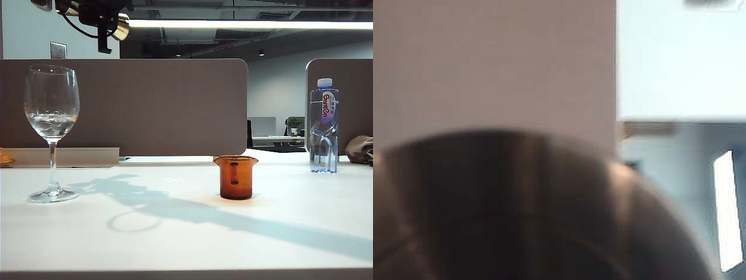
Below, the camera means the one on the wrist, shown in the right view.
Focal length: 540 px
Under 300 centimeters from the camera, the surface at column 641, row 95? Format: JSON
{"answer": true}
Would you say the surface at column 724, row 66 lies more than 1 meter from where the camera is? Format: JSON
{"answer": true}
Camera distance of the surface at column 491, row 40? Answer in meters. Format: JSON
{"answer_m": 0.508}
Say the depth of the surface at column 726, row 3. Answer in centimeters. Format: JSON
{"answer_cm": 185.1}
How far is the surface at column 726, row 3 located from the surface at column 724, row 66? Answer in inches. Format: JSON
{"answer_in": 10.2}
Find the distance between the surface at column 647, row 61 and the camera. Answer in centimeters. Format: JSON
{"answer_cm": 201.4}
